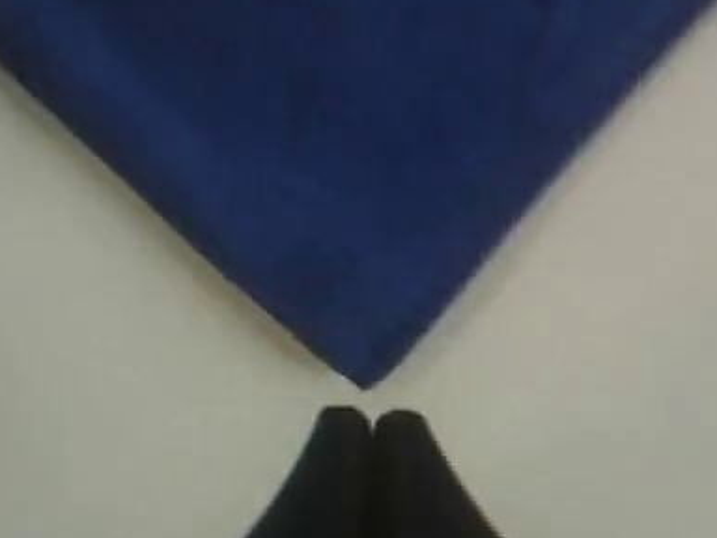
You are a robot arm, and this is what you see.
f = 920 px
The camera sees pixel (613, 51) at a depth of 199mm.
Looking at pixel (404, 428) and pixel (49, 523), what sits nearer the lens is pixel (404, 428).
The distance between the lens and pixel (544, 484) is 219mm.
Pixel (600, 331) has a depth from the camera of 214mm.
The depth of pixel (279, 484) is 216mm.
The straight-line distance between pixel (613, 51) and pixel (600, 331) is 64mm.
